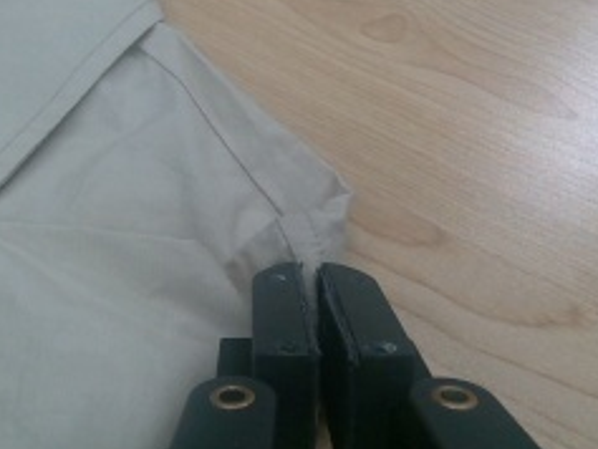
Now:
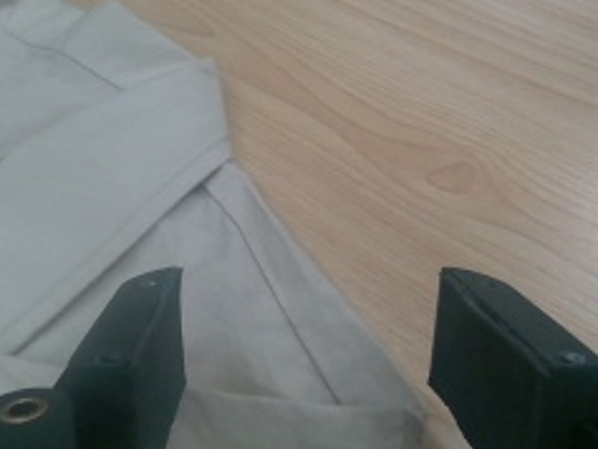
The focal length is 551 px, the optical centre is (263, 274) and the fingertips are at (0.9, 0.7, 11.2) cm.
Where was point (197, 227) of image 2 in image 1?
[139, 85]
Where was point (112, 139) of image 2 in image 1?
[34, 3]
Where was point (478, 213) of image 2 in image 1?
[412, 59]
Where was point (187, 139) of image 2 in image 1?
out of view
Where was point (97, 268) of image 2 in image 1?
[40, 131]
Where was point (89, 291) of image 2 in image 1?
[37, 154]
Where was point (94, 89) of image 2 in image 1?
out of view
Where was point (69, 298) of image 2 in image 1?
[17, 163]
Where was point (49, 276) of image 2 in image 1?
out of view
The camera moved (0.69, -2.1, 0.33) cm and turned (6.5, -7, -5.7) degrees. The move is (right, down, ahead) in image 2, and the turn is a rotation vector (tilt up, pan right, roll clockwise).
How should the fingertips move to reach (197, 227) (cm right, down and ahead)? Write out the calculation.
Same point in image 1: (139, 85)
Lens distortion: small
Corrected for the turn = (139, 85) rotated by (-6.5, 7, 5.7) degrees = (226, 148)
Disparity in y = 148 - 227 = -79 px
Pixels from centre = 148 - 274 = -126 px
Depth = (focal length · move down - pixels from centre · move ahead) / disparity = (551 · (-2.1) - (-126) · 0.33) / (-79) = (-1157.1 - (-41.58)) / (-79) = -1115.52 / (-79) = 14.1 cm
Right of the camera = (x - centre x) · depth / focal length = (197 - 263) · 14.1 / 551 = -1.7 cm
Down from the camera = (y - centre y) · depth / focal length = (227 - 274) · 14.1 / 551 = -1.2 cm
Offset = (right, down, depth) - fingertips = (-1.7, -1.2, 14.1) - (0.9, 0.7, 11.2) = (-2.6, -1.9, 2.9) cm
Between the fingers? no
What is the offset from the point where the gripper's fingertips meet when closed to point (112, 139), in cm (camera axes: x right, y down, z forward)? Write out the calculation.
Same point in image 1: (34, 3)
Lens distortion: small
Corrected for the turn = (34, 3) rotated by (-6.5, 7, 5.7) degrees = (140, 69)
Disparity in y = 69 - 139 = -70 px
Pixels from centre = 69 - 274 = -205 px
Depth = (focal length · move down - pixels from centre · move ahead) / disparity = (551 · (-2.1) - (-205) · 0.33) / (-70) = (-1157.1 - (-67.65)) / (-70) = -1089.45 / (-70) = 15.6 cm
Right of the camera = (x - centre x) · depth / focal length = (112 - 263) · 15.6 / 551 = -4.3 cm
Down from the camera = (y - centre y) · depth / focal length = (139 - 274) · 15.6 / 551 = -3.8 cm
Offset = (right, down, depth) - fingertips = (-4.3, -3.8, 15.6) - (0.9, 0.7, 11.2) = (-5.2, -4.5, 4.4) cm
Between the fingers? no
